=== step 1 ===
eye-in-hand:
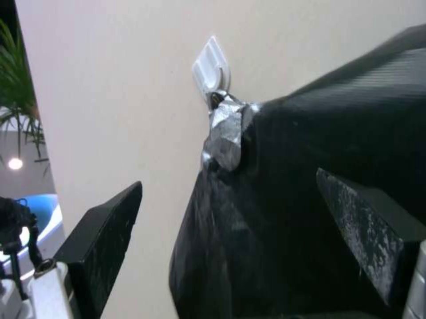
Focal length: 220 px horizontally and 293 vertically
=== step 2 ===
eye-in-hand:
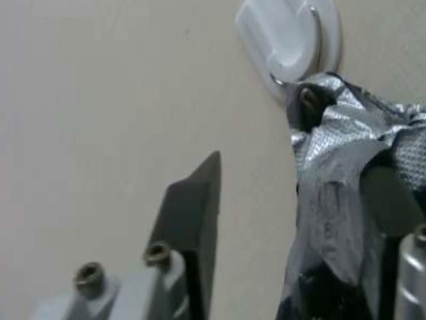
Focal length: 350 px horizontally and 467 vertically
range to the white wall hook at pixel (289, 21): 145 mm
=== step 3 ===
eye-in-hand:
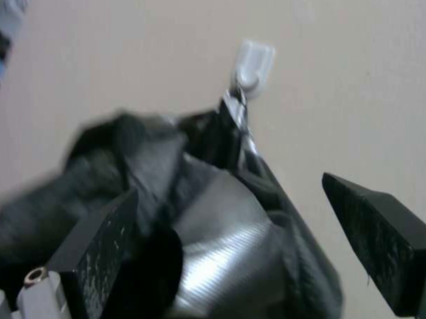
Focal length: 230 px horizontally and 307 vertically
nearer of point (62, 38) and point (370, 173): point (370, 173)
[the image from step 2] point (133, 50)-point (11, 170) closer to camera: point (133, 50)
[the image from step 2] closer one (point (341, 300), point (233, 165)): point (341, 300)
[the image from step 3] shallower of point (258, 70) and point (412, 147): point (412, 147)
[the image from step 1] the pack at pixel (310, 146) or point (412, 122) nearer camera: point (412, 122)
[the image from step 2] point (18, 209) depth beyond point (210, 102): 290 mm
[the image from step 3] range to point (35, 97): 439 mm
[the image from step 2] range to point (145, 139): 243 mm
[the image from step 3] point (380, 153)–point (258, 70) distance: 139 mm
